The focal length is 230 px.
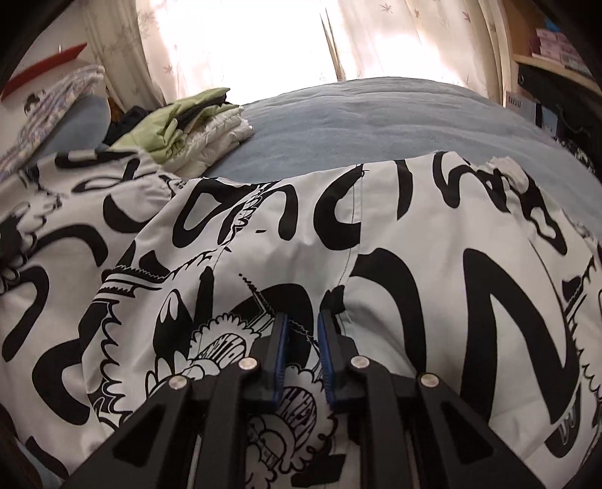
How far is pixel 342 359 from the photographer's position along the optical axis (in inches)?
3.06

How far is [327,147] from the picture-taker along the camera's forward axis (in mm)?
292

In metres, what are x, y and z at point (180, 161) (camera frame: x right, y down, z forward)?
(-0.176, -0.140, 0.279)

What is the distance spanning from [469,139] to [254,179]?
0.333 m

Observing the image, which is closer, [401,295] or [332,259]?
[401,295]

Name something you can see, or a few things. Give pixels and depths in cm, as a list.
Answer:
- bedspread (358, 116): 37.9 cm

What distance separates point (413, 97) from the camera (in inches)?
17.77

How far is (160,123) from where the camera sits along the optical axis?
0.794 ft

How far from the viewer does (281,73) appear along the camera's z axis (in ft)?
2.829

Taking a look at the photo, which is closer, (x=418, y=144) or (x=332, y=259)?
(x=332, y=259)

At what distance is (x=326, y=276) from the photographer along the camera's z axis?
121 mm

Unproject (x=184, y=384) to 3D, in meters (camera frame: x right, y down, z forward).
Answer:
(-0.039, 0.043, 0.062)

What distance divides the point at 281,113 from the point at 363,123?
0.264 m

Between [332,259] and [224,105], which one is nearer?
[332,259]

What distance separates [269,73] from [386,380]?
1.270 meters

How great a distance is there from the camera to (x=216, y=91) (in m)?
0.345

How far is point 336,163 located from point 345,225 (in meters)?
0.148

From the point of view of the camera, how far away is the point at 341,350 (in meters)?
0.083
